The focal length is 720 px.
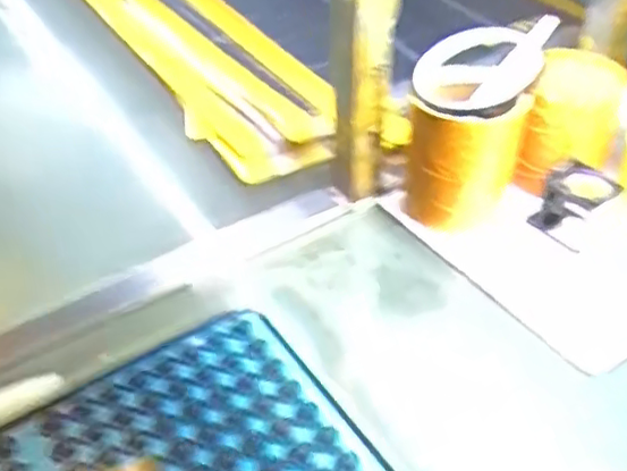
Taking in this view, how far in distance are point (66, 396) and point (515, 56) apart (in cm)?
37.4

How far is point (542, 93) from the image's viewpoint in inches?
19.95

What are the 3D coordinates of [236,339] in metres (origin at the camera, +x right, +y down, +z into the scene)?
(-0.051, 0.069, 0.477)

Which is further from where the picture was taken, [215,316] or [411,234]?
[411,234]

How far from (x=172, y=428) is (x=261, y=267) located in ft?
0.490

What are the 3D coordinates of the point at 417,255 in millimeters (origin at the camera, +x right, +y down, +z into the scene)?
(78, 15, 542)

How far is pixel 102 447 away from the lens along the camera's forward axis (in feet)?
1.379

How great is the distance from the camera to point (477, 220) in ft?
1.834

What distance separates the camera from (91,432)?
0.430 meters

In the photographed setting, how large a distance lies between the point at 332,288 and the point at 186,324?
0.354ft

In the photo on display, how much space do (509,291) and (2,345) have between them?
14.87 inches

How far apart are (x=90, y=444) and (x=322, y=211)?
0.819ft

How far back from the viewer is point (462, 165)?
1.706 feet

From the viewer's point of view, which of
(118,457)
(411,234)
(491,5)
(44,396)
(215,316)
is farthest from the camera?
(491,5)

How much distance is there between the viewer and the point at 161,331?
497 mm

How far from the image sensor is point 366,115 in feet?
1.724

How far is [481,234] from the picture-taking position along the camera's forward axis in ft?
1.845

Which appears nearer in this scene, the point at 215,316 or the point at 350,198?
the point at 215,316

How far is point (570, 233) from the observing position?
21.84 inches

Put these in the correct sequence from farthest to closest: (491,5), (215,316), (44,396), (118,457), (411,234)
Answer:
(491,5) → (411,234) → (215,316) → (44,396) → (118,457)

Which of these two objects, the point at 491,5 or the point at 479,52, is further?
the point at 491,5

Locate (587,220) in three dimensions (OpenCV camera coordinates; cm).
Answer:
(20.9, -1.1, 55.3)

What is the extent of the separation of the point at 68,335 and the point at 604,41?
0.543 metres
